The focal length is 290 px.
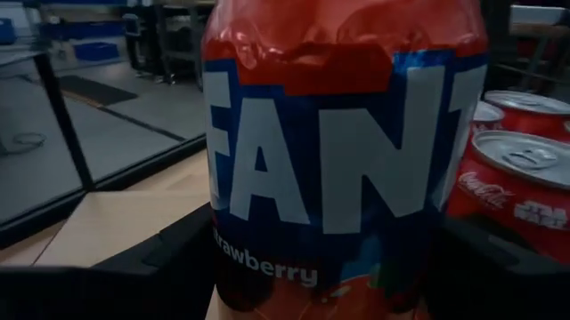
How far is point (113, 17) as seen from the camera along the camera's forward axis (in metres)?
3.737

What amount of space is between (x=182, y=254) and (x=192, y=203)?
23.3 cm

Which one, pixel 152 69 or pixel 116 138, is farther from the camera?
pixel 152 69

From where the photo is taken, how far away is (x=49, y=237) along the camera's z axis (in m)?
0.295

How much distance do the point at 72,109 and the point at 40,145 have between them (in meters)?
0.780

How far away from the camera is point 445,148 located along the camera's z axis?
0.063 metres

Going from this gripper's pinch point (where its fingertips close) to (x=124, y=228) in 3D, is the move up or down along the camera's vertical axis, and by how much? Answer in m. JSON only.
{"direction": "down", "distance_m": 0.039}

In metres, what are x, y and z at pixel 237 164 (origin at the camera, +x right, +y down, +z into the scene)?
(-0.011, 0.000, 0.065)

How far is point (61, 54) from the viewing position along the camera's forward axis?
175.91 inches

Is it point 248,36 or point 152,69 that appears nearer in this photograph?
point 248,36

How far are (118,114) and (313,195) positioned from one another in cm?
320.5

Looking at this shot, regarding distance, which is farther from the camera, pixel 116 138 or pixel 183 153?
pixel 116 138

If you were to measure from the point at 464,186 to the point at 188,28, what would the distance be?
389.9 cm

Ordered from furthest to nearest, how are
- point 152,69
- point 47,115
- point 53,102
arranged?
point 152,69
point 47,115
point 53,102

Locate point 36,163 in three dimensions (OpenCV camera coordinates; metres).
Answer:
(-1.686, 0.003, 1.922)

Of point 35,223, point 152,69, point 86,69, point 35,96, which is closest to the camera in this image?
point 35,223

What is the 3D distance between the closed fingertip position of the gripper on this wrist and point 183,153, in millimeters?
383

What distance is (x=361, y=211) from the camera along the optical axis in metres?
0.062

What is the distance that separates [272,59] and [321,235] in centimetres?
3.8

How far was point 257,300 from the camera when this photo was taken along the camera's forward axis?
0.242ft

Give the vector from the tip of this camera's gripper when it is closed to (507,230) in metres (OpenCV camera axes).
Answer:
(0.088, 0.011, 0.018)

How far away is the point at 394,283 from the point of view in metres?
0.072

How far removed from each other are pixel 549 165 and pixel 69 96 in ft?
12.872

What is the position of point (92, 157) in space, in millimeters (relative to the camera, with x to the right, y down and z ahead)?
(-1389, -35, 2039)

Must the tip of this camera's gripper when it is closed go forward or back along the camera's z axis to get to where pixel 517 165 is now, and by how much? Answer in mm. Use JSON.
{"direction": "forward", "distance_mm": 23}

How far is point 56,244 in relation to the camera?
0.232 metres

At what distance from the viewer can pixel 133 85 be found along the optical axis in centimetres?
358.8
